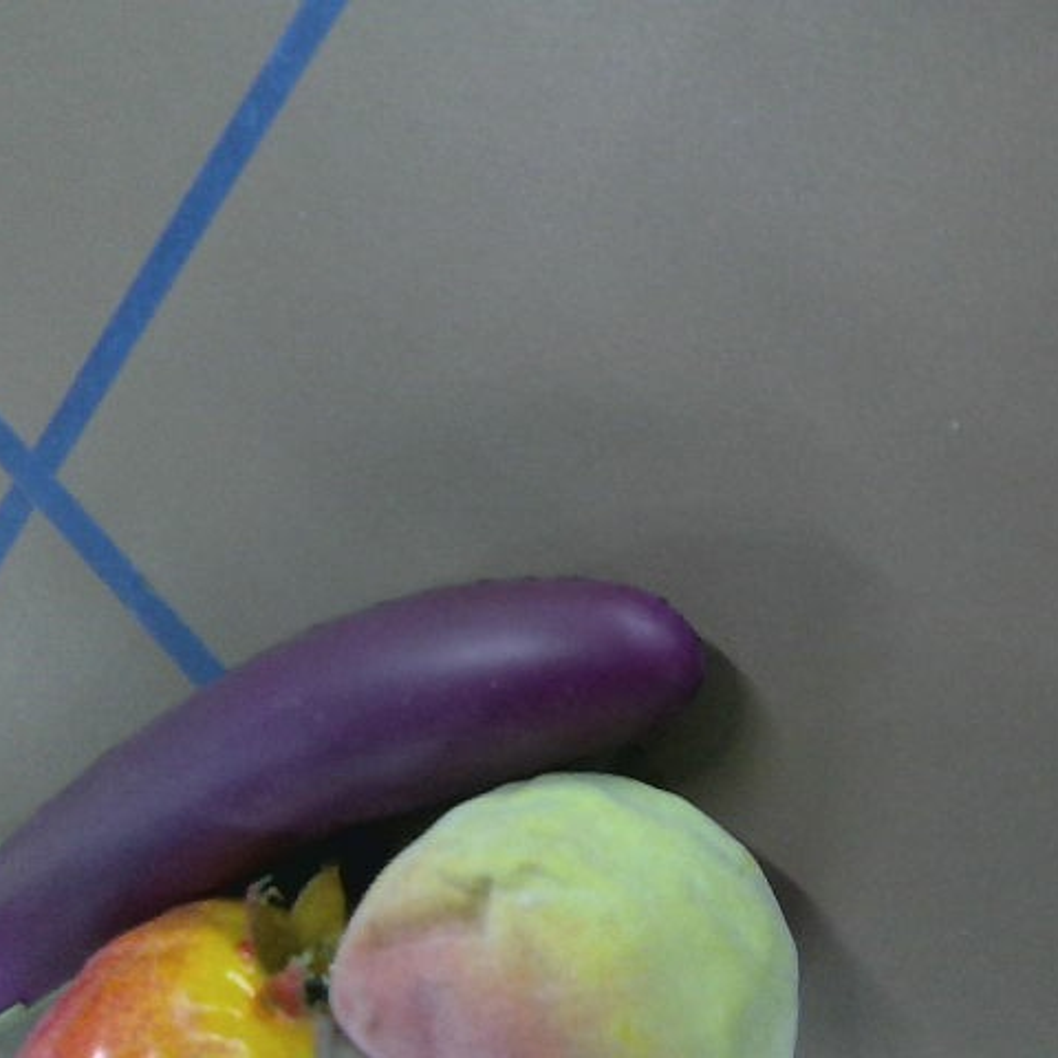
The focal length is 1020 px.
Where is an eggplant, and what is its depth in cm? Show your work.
Location: (435, 695)
Endpoints: (247, 664), (322, 836)
Size in the image = √((322 − 247)² + (836 − 664)²) = 188 px
Actual size ≈ 3.8 cm
Depth = focal length × actual size / size in the image = 1020 × 3.8 / 188 = 20.6 cm
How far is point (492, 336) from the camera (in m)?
0.217
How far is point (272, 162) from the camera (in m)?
0.233
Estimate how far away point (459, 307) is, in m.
0.219
